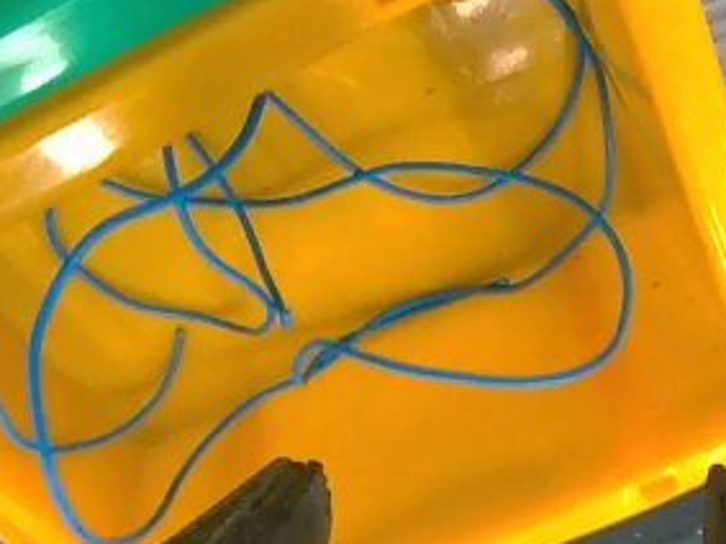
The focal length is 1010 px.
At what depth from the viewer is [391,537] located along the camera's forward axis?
8.13 inches

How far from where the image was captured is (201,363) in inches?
10.00

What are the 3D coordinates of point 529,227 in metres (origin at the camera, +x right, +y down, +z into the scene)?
(0.040, -0.011, 0.236)

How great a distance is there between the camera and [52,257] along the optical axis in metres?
0.235

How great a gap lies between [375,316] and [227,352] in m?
0.037

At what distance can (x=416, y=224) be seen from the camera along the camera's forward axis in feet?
0.771

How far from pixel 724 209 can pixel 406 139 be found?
8.9 centimetres

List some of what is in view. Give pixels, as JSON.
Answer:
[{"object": "loose blue cable", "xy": [311, 360]}]

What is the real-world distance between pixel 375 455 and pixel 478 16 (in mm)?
96

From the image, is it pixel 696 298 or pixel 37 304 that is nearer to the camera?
pixel 696 298

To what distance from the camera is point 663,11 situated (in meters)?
0.130

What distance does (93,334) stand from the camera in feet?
0.811

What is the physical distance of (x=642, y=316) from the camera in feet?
0.686

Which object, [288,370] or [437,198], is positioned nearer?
[437,198]

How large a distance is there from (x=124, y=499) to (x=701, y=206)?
0.160 m

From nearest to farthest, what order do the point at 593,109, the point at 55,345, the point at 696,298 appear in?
1. the point at 696,298
2. the point at 593,109
3. the point at 55,345

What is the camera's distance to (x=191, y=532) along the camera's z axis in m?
0.112

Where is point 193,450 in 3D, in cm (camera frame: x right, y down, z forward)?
(-4.1, 4.4, 25.7)
